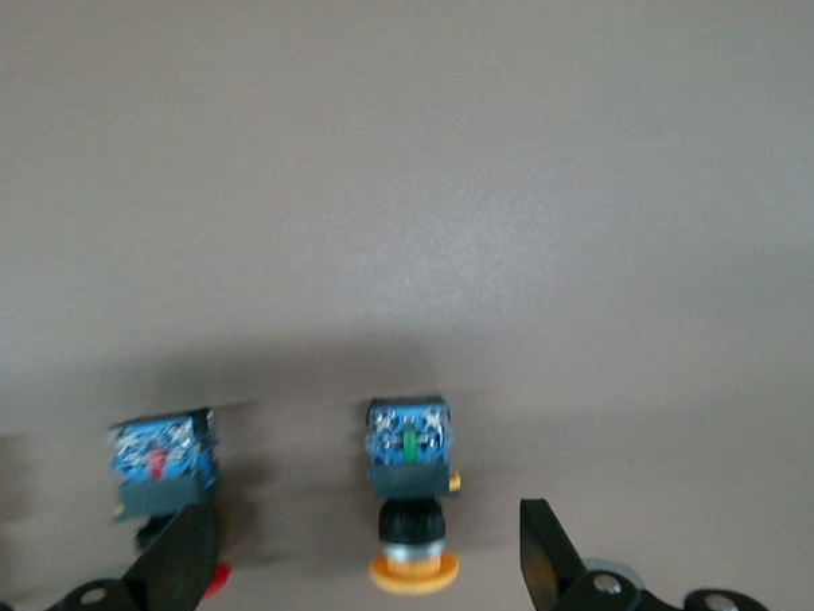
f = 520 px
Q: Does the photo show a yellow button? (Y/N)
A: Y
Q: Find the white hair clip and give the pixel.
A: white hair clip not visible
